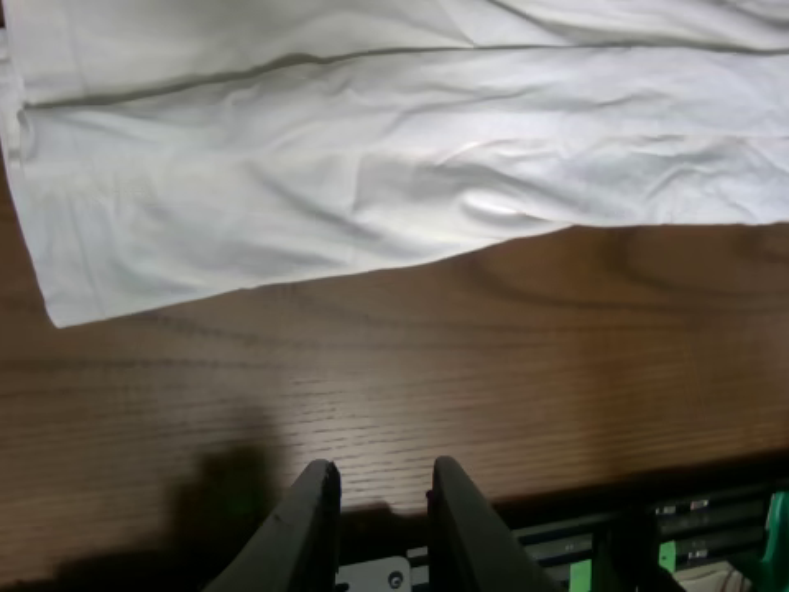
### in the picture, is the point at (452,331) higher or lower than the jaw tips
Higher.

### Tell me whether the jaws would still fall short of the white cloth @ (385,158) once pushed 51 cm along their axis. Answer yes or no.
No.

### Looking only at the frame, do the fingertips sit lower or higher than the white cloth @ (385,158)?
Lower.

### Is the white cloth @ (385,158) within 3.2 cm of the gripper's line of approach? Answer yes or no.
Yes.

